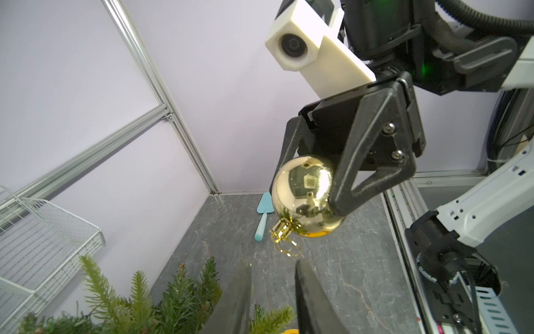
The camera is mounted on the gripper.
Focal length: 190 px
1. Could you estimate how far the shiny pale gold ornament seen at column 303, row 180 is from the fingertips of the gripper? Roughly is fine.
5cm.
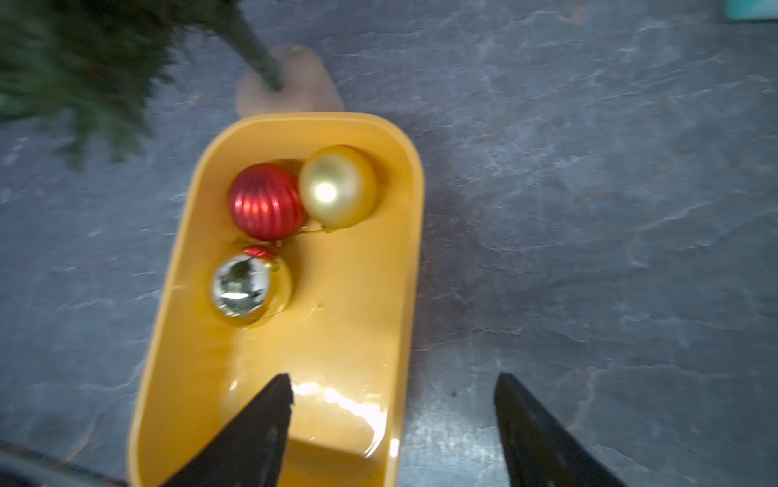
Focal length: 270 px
2. Could you estimate how far the shiny pale gold ornament seen at column 338, row 188 is from the fingertips of the gripper? Roughly is fine.
13cm.
